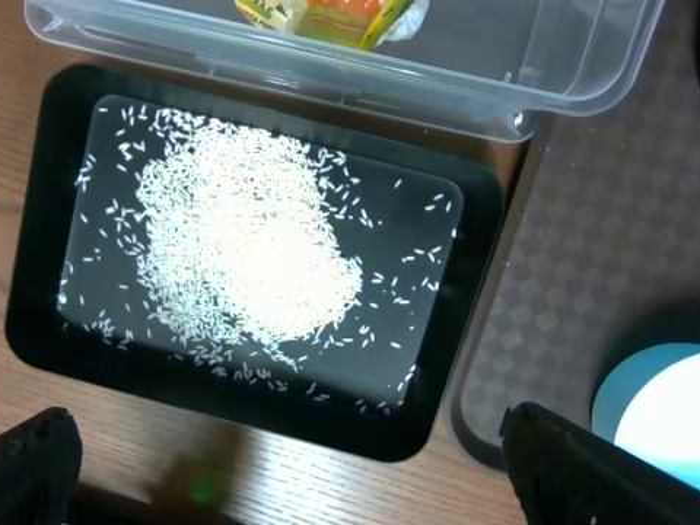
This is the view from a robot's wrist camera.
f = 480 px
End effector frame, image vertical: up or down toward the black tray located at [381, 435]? down
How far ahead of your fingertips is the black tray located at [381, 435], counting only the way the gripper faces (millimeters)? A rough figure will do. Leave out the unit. 160
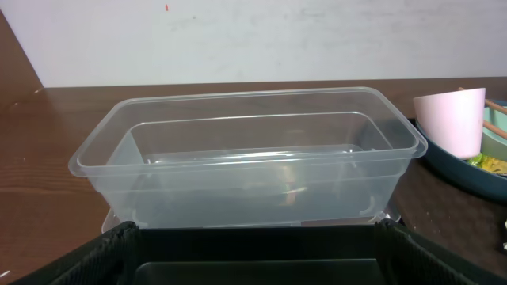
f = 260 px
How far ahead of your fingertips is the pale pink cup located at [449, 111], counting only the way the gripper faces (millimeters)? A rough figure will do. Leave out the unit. 220
